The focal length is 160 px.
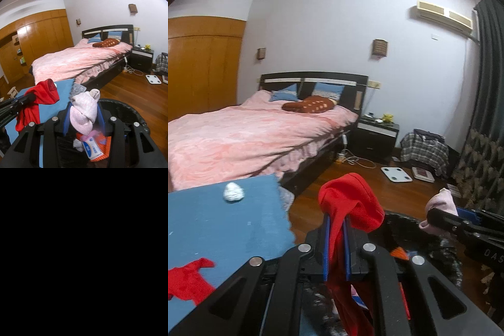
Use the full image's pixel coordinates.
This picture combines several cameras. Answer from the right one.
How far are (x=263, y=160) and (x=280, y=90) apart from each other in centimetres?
186.5

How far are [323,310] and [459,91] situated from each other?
241.5cm

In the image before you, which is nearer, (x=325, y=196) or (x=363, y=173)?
(x=325, y=196)

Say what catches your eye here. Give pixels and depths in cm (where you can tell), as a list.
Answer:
- pink cover (245, 137): 73.0 cm
- red scrap (186, 282)
- pink cloth (442, 206): 14.0 cm
- white scale (396, 174): 165.2 cm
- blue table (206, 220): 27.9 cm
- dark nightstand (375, 137): 175.3 cm

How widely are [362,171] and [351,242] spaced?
157.9 centimetres

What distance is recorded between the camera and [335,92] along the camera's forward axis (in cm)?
189.0

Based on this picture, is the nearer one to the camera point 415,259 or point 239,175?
point 415,259

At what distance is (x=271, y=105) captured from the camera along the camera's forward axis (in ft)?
6.00

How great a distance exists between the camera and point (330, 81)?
6.469ft

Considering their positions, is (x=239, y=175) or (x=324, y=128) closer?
(x=239, y=175)

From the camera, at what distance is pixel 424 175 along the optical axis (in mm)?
1660

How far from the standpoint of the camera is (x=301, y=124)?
3.603 ft

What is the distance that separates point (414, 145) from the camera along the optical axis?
170.1cm

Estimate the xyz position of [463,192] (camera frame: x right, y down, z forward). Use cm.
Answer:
(141.6, 25.2, 132.5)

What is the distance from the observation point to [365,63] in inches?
69.67

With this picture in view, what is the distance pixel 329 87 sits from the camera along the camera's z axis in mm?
1931

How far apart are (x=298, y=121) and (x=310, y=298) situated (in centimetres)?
114.1

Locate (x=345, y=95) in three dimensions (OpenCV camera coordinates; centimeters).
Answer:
(12.3, -95.1, 193.2)
